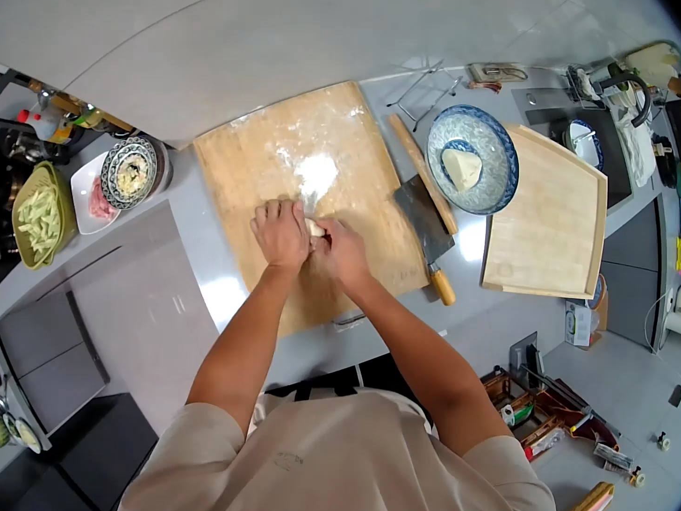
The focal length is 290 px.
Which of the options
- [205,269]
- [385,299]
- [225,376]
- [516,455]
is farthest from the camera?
[205,269]

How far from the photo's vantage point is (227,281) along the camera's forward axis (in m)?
0.560

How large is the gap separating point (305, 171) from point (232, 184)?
5.72 inches

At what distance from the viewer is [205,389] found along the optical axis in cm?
29.3

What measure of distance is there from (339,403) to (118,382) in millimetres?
1688

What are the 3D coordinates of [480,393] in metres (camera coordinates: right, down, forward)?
(0.192, 0.179, 0.318)

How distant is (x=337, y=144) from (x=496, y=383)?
1.602 meters

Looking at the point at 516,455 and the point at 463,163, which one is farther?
the point at 463,163

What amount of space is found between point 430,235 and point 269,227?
32.2 cm

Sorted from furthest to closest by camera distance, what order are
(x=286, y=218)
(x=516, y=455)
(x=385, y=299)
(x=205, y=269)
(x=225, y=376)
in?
(x=205, y=269)
(x=286, y=218)
(x=385, y=299)
(x=225, y=376)
(x=516, y=455)

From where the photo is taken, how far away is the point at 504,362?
155.5 cm

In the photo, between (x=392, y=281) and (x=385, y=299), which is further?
(x=392, y=281)

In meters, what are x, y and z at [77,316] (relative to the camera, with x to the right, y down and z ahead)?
(-1.599, 0.362, 1.174)

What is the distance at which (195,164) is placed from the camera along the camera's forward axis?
0.526 metres

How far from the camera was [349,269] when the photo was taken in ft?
1.521

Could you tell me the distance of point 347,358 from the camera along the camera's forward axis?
25.62 inches

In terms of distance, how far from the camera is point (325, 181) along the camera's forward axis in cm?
54.3

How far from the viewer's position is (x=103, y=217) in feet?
1.579

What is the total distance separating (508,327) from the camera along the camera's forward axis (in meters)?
1.585

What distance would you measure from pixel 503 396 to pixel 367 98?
177.3cm

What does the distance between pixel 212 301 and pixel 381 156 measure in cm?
45.9

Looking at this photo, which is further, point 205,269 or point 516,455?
point 205,269

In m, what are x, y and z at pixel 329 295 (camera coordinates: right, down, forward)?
(-0.022, 0.080, 0.573)
